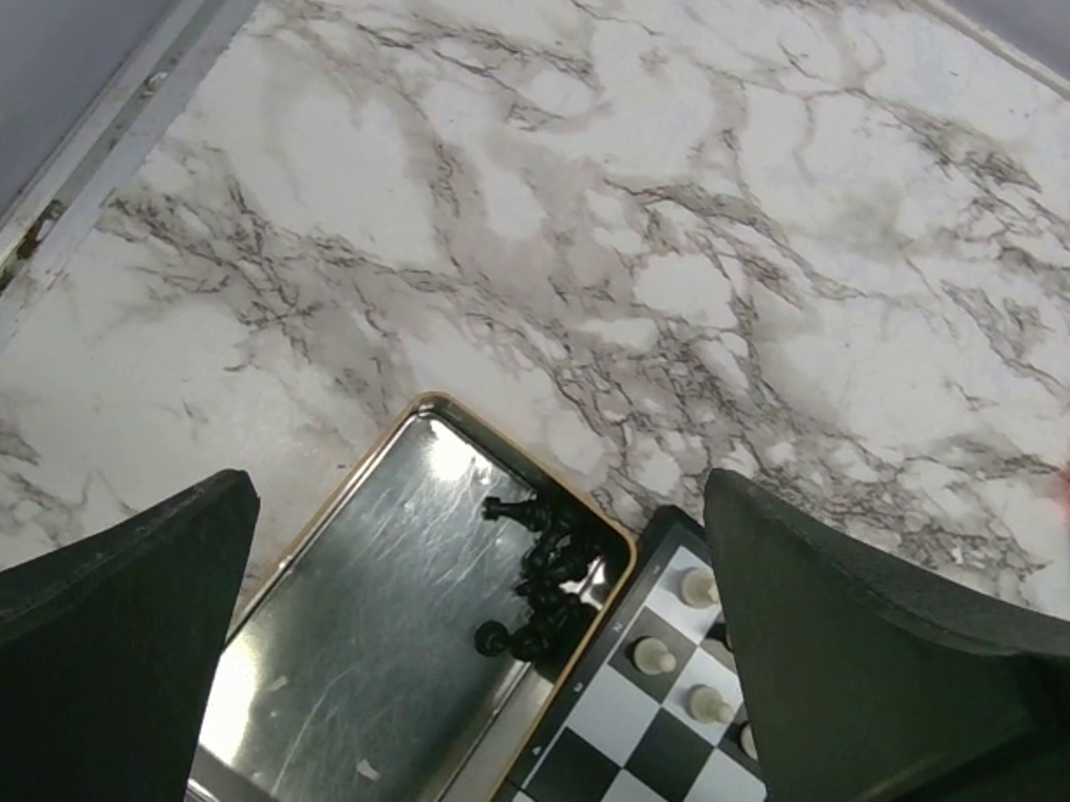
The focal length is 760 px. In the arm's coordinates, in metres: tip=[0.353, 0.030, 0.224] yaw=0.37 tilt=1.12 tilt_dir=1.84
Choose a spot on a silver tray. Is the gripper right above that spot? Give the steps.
Silver tray: at (366, 710)
Going straight down, the gripper lands at: (406, 536)
Error right in the image ≈ -0.015 m
Error up in the image ≈ -0.075 m
Image right, in the arm's axes = (cos(yaw), sin(yaw)) = (cos(0.37), sin(0.37)) = (0.932, 0.362)
Image up, in the arm's axes = (-sin(yaw), cos(yaw)) = (-0.362, 0.932)
Move = error right × image right + error up × image up = -0.015 × (0.932, 0.362) + (-0.075) × (-0.362, 0.932) = (0.013, -0.075) m
Goal = tip + move = (0.353, 0.030) + (0.013, -0.075) = (0.366, -0.045) m
Length of the move = √(0.013² + (-0.075)²) = 0.076 m
Lined up (within 0.02 m)? 0.076 ≥ 0.02, so no
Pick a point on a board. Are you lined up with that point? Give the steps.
Board: at (618, 748)
Going straight down, the gripper lands at: (406, 536)
Error right in the image ≈ 0.094 m
Error up in the image ≈ -0.092 m
Image right, in the arm's axes = (cos(yaw), sin(yaw)) = (cos(0.37), sin(0.37)) = (0.932, 0.362)
Image up, in the arm's axes = (-sin(yaw), cos(yaw)) = (-0.362, 0.932)
Move = error right × image right + error up × image up = 0.094 × (0.932, 0.362) + (-0.092) × (-0.362, 0.932) = (0.121, -0.052) m
Goal = tip + move = (0.353, 0.030) + (0.121, -0.052) = (0.474, -0.022) m
Length of the move = √(0.121² + (-0.052)²) = 0.132 m
Lined up (within 0.02 m)? 0.132 ≥ 0.02, so no
